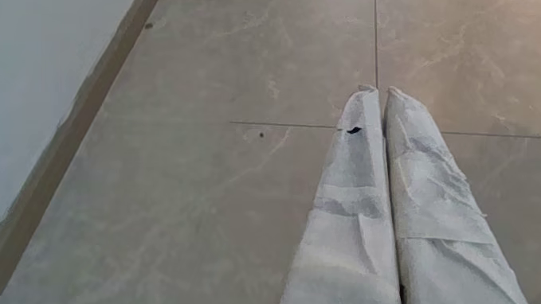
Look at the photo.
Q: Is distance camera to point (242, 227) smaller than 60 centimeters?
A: Nope
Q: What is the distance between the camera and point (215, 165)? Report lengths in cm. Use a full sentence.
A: The camera sees point (215, 165) at a depth of 102 centimeters.
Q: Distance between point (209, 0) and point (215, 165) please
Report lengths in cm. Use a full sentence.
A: The segment joining point (209, 0) and point (215, 165) has a length of 61 centimeters.
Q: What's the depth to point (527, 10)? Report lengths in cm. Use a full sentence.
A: Along the camera's viewing axis, point (527, 10) is 134 centimeters out.
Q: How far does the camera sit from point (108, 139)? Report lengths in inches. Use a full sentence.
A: Relative to the camera, point (108, 139) sits at a depth of 43 inches.
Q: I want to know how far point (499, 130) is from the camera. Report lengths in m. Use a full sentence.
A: The camera is separated from point (499, 130) by 1.04 meters.
